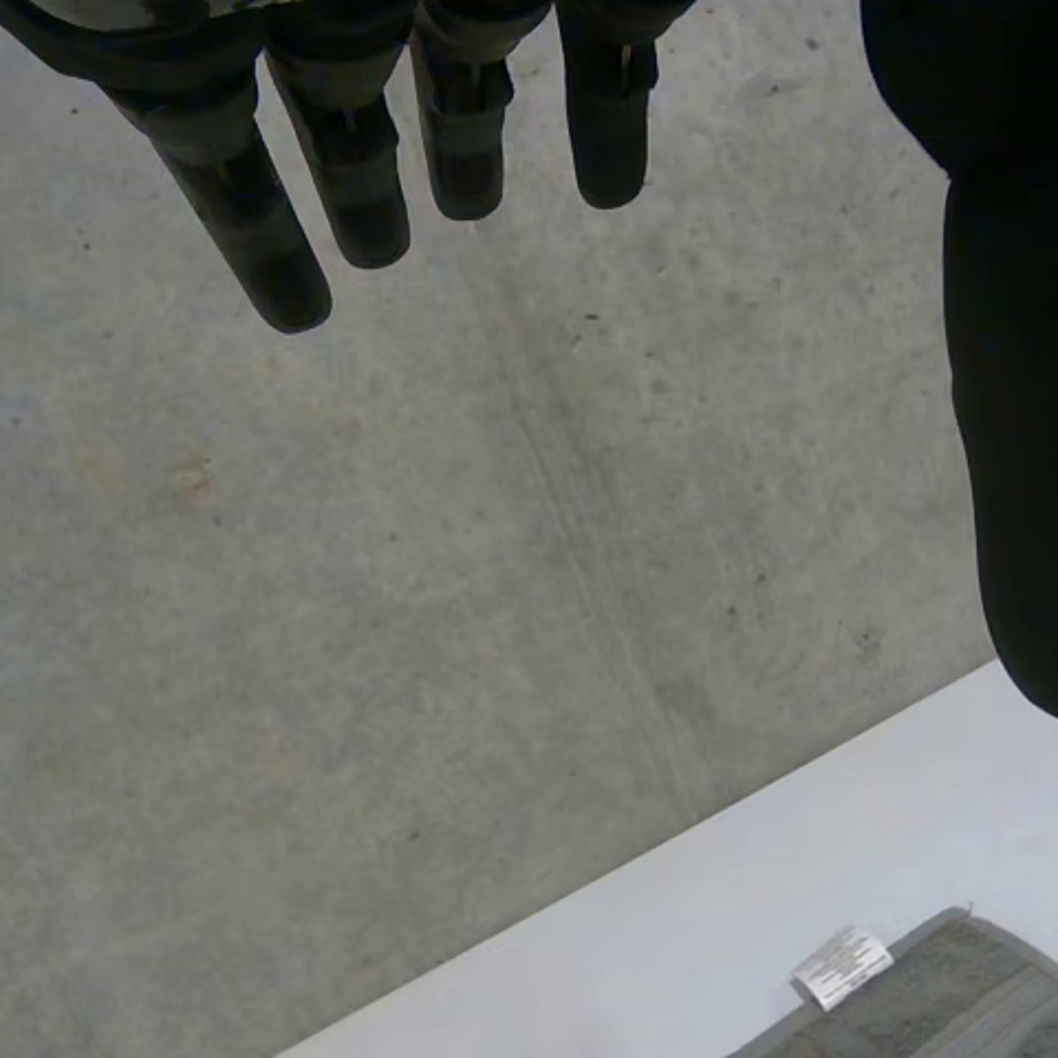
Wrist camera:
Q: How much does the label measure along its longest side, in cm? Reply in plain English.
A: Physically, the label is about 4.9 centimetres in length.
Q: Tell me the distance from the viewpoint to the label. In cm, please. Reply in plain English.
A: From the lens, the label is about 45.2 centimetres away.
